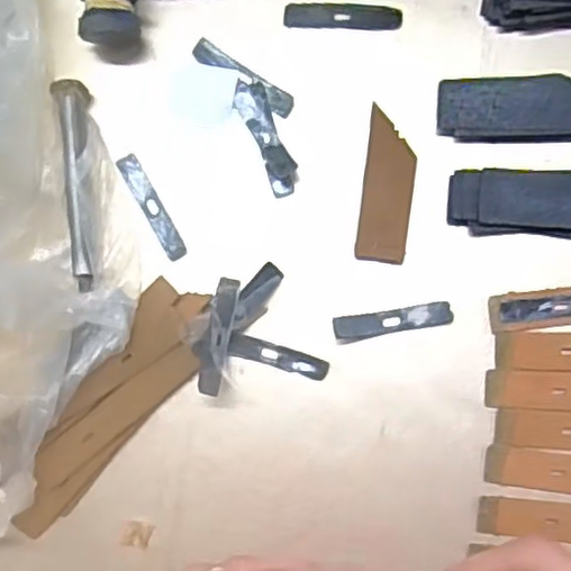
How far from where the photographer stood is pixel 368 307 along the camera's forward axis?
0.33 metres

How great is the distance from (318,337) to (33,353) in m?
0.13

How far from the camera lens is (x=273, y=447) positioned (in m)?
0.33

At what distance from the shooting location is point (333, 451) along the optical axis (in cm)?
32.4

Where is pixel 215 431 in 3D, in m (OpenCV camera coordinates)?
(-0.032, 0.067, 0.329)

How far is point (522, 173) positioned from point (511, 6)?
0.07 meters

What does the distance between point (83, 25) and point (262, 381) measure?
0.18 metres

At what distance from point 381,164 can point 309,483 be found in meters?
0.15

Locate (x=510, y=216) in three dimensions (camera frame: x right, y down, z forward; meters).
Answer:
(0.096, -0.029, 0.323)

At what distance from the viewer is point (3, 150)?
32.1cm

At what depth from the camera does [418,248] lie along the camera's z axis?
0.33m

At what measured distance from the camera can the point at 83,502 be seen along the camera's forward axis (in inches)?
12.93

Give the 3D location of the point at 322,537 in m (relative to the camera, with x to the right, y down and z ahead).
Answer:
(0.016, 0.112, 0.317)

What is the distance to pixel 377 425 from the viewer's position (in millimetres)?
324

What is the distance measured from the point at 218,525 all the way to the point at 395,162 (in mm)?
181

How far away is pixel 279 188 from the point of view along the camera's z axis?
341 millimetres

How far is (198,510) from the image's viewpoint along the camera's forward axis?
1.064ft

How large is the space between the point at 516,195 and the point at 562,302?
51mm
